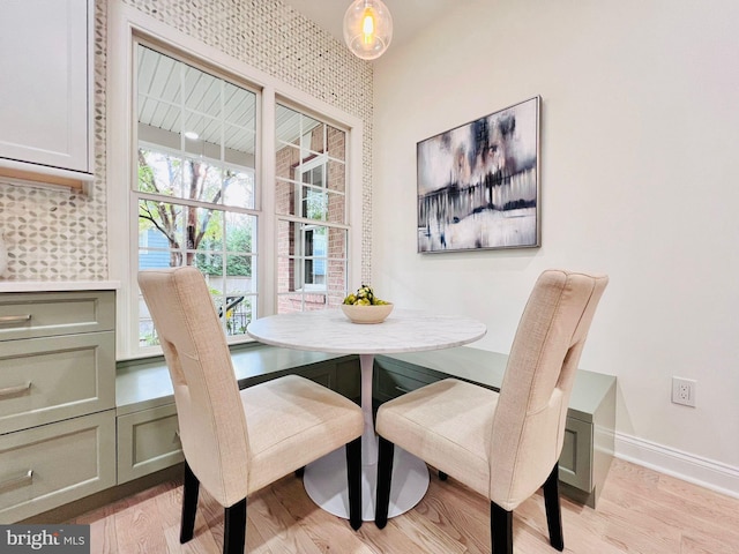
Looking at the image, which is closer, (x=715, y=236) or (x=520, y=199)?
(x=715, y=236)

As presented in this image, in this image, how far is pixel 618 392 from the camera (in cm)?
177

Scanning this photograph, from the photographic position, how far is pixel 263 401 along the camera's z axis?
1209 mm

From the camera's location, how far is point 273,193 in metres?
2.48

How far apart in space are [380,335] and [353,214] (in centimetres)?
205

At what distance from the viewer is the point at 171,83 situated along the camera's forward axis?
210 cm

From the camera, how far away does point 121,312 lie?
1.85m

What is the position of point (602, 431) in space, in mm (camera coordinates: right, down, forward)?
(1040, 689, 1432)

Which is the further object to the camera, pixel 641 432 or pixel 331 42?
pixel 331 42

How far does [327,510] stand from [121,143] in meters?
2.16

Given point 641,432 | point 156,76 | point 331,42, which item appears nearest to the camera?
point 641,432

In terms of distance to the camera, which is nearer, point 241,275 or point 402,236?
point 241,275

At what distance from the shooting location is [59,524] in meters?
1.25

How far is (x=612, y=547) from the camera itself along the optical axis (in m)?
1.18

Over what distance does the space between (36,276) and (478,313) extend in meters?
2.56

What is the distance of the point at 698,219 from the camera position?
5.05 feet

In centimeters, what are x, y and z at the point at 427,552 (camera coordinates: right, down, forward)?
(21, 99, 115)

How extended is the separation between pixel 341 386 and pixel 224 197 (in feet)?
5.15

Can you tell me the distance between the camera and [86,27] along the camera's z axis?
1405mm

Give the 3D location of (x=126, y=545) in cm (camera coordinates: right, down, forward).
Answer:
(-89, 99, 118)

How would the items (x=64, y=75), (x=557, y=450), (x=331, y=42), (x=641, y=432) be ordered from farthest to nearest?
(x=331, y=42), (x=641, y=432), (x=64, y=75), (x=557, y=450)

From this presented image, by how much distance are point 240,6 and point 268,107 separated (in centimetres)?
65

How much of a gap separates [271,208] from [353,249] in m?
0.91
